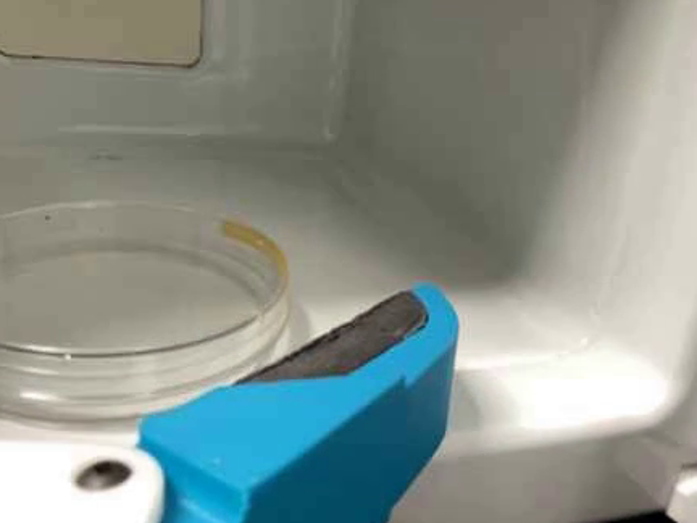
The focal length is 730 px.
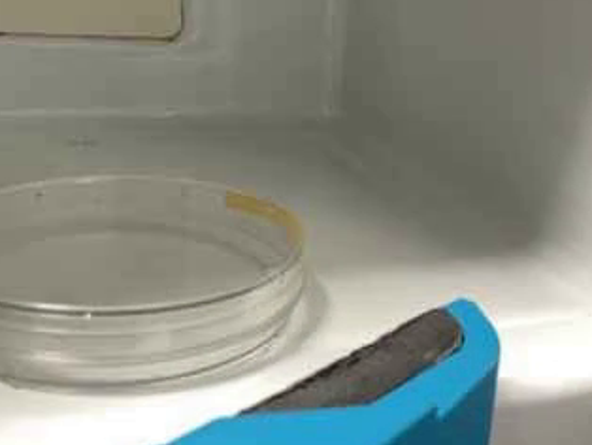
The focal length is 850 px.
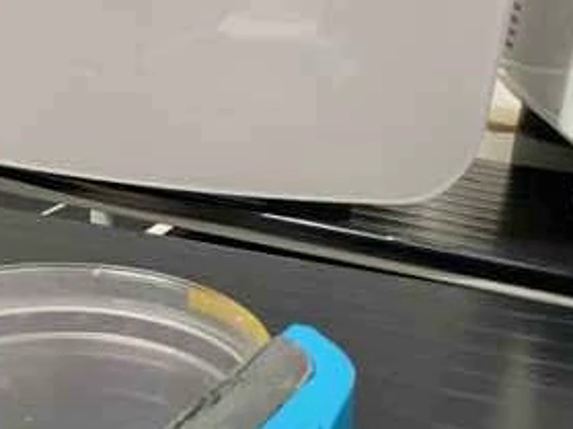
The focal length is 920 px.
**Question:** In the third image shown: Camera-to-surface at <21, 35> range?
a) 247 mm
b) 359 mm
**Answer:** b) 359 mm

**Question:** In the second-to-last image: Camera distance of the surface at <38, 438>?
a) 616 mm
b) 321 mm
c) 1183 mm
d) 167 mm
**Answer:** d) 167 mm

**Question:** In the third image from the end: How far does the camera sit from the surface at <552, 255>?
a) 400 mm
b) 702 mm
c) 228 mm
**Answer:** c) 228 mm

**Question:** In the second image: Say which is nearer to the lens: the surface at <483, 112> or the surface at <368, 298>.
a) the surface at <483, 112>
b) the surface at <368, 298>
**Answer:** b) the surface at <368, 298>

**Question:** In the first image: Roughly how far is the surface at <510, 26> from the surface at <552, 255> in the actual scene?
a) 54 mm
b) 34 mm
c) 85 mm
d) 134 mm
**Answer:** c) 85 mm

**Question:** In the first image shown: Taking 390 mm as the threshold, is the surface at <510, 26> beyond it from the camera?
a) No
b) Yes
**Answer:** a) No

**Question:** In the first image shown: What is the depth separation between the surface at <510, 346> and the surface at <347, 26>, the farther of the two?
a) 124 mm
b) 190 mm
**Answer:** b) 190 mm

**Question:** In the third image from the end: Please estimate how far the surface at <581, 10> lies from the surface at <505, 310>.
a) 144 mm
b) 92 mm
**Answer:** b) 92 mm

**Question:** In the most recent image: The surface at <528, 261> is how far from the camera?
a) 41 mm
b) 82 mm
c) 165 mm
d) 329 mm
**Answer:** d) 329 mm

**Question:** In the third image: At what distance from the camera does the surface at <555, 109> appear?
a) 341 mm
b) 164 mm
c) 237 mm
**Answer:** a) 341 mm

